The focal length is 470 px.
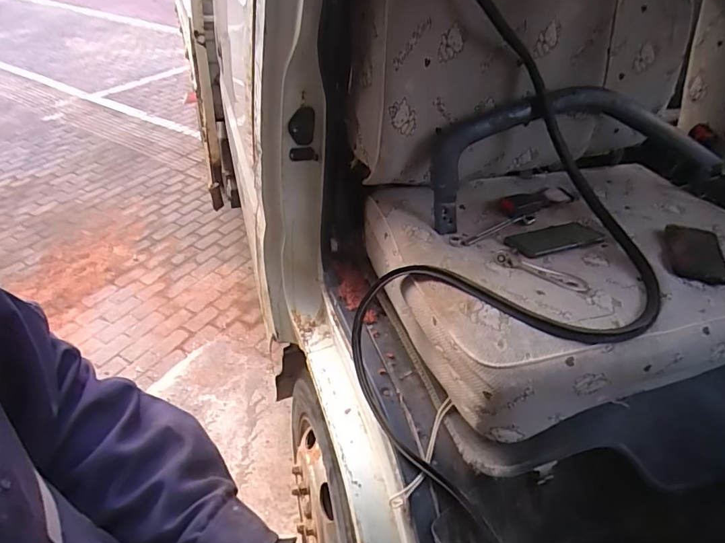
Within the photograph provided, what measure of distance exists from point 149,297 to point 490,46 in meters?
2.311

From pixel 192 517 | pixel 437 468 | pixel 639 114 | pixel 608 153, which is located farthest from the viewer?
pixel 608 153

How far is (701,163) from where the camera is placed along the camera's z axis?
1.005m

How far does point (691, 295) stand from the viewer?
2.324ft

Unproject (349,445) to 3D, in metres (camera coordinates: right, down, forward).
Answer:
(-0.024, 0.310, 0.827)

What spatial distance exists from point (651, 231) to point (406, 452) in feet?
1.936

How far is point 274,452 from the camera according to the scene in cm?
171.6

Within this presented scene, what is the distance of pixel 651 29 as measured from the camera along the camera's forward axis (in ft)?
2.980

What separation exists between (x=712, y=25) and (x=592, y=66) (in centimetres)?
37.1

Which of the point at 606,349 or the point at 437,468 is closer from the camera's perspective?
the point at 606,349

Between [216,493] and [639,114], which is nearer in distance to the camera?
[216,493]

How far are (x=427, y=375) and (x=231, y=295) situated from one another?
1.955 meters

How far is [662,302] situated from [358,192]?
548 mm

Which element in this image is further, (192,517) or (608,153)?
(608,153)

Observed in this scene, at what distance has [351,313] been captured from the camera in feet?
3.082

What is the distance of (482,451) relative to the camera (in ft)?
2.294

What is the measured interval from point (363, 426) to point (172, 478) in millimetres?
537

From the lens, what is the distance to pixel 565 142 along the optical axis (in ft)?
3.024

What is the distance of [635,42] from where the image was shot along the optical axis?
0.902 m

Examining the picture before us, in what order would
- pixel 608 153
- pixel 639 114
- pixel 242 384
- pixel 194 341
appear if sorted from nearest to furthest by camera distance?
pixel 639 114 < pixel 608 153 < pixel 242 384 < pixel 194 341

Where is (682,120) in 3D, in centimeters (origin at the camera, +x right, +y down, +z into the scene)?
(75.3, -35.6, 113.9)

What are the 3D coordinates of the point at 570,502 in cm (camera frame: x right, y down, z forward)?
(33.6, 37.6, 76.6)

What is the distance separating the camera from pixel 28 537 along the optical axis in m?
0.200
